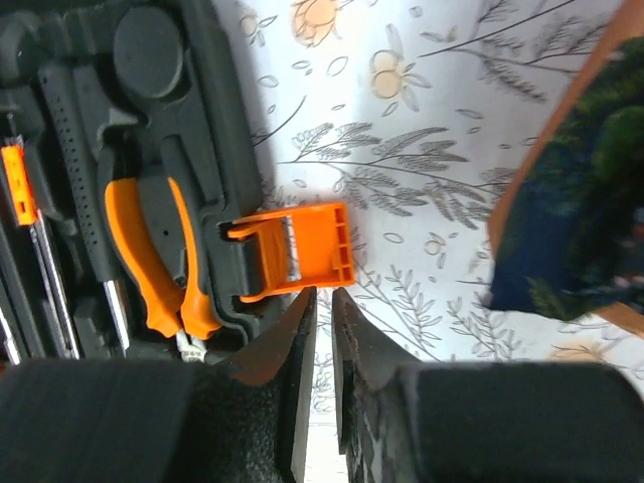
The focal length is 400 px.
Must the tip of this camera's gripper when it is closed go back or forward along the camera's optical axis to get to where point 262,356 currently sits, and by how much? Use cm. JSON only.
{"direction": "back", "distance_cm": 6.9}

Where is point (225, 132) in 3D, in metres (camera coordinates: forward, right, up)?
(0.148, -0.038, 0.043)

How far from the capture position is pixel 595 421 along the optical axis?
31 mm

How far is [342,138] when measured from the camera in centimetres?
16.2

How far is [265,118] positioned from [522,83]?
10.1cm

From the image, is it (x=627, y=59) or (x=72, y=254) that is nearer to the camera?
(x=627, y=59)

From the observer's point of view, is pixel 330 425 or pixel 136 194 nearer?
pixel 136 194

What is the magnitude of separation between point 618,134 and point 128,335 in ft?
0.712

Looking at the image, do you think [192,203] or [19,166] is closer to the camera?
[192,203]

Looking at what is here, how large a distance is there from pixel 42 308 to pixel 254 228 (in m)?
0.145

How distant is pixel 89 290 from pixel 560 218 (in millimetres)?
226

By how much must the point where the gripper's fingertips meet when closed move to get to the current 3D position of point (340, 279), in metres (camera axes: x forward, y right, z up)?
(0.020, 0.007, 0.004)

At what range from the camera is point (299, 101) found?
0.537ft

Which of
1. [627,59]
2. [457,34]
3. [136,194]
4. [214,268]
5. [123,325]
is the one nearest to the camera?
[627,59]

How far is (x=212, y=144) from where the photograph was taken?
5.89 inches

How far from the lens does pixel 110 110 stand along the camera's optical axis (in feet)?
0.565

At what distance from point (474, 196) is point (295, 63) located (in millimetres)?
89

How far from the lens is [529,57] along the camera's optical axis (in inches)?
5.25

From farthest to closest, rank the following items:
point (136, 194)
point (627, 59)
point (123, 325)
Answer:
1. point (123, 325)
2. point (136, 194)
3. point (627, 59)

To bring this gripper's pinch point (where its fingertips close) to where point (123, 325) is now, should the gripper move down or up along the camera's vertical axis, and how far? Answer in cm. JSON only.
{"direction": "down", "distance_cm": 2.3}

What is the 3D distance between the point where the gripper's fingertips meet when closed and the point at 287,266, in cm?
3.5

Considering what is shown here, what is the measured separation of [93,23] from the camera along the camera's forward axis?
6.97 inches

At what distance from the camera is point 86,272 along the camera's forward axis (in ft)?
0.711

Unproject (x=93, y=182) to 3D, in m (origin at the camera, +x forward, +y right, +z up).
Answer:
(0.183, -0.109, 0.030)

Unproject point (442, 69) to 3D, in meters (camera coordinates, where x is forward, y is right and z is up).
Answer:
(0.143, 0.043, 0.064)

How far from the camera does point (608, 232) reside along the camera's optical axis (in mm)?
81

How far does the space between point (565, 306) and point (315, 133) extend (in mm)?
116
